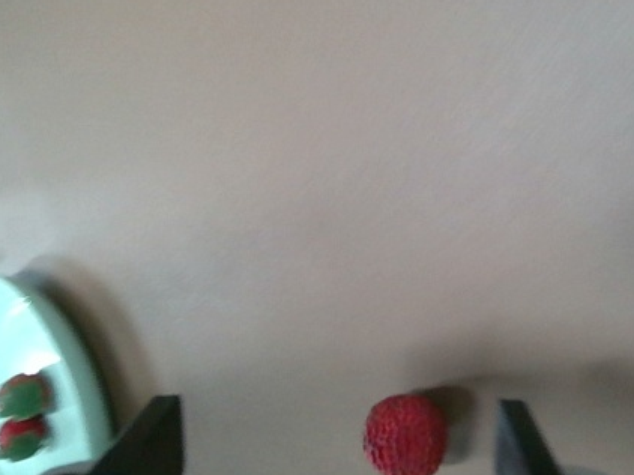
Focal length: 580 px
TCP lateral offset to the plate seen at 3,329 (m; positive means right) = -0.269
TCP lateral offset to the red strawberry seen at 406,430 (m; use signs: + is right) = +0.020
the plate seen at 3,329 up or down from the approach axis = down
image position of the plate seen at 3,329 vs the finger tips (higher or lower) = higher
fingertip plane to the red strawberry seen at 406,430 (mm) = 50
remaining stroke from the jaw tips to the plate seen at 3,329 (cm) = 26.2
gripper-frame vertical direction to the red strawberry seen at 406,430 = down
